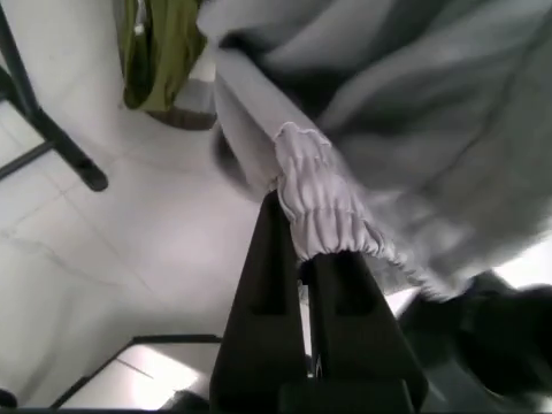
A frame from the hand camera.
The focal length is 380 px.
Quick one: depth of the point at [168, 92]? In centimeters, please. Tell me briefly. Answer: Roughly 50.2 cm from the viewpoint.
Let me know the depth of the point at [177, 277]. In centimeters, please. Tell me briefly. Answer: I'd say 77.3 cm.
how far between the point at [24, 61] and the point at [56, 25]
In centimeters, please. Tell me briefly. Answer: Just about 12.4 cm.
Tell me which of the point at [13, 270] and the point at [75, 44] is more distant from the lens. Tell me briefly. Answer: I'd go with the point at [75, 44].
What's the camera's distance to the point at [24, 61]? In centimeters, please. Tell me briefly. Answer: Depth: 79.6 cm.
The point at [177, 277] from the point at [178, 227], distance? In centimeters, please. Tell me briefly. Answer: I get 11.0 cm.
